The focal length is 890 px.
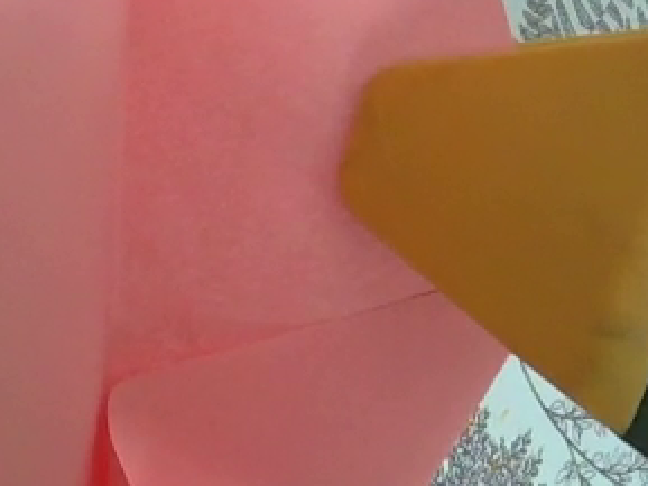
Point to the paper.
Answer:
[43, 90]

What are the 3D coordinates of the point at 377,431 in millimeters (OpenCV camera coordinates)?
(6, 21, 100)

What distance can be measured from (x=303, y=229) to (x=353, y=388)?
19 millimetres

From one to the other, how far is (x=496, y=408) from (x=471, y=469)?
1.3cm

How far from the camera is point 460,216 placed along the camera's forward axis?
8.8cm

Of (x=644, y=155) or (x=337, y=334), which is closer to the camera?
(x=644, y=155)

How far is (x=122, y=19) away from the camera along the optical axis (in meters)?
0.086

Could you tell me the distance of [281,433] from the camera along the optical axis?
9.6cm

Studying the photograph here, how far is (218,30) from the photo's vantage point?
0.300 feet

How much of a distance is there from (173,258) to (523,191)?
0.034 metres

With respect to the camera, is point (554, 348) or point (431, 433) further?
point (431, 433)

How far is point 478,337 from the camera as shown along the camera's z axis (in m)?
0.104

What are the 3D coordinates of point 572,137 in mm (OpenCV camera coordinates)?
(21, -9, 81)

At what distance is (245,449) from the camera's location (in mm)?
94

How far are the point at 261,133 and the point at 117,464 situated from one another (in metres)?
0.038

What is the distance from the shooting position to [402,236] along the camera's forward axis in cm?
9.2

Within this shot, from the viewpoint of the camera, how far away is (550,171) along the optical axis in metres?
0.082
